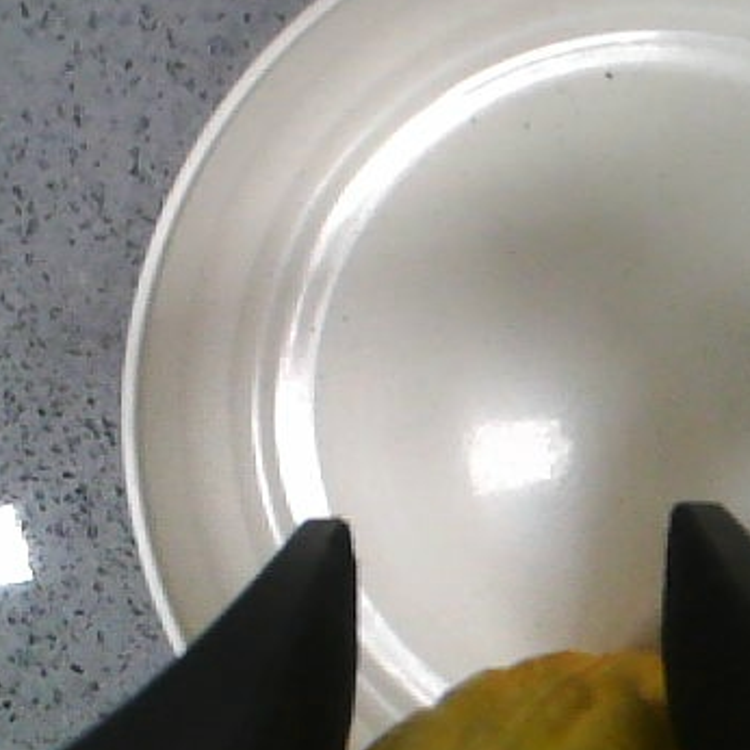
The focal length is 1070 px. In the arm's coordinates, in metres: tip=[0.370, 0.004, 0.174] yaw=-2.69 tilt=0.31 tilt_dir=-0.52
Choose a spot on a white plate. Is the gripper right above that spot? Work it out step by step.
White plate: at (647, 194)
Spot straight below the gripper: (514, 583)
Error right in the image: about 0.012 m
Error up in the image: about 0.042 m
Image right, in the arm's axes = (cos(yaw), sin(yaw)) = (cos(-2.69), sin(-2.69)) = (-0.900, -0.436)
Image up, in the arm's axes = (-sin(yaw), cos(yaw)) = (0.436, -0.900)
Move = error right * image right + error up * image up = 0.012 * (-0.900, -0.436) + 0.042 * (0.436, -0.900) = (0.008, -0.043) m
Target = tip + move = (0.370, 0.004) + (0.008, -0.043) = (0.378, -0.039) m
Distance to move = sqrt(0.008^2 + (-0.043)^2) = 0.044 m
Lined up (within 0.02 m)? 0.044 >= 0.02, so no
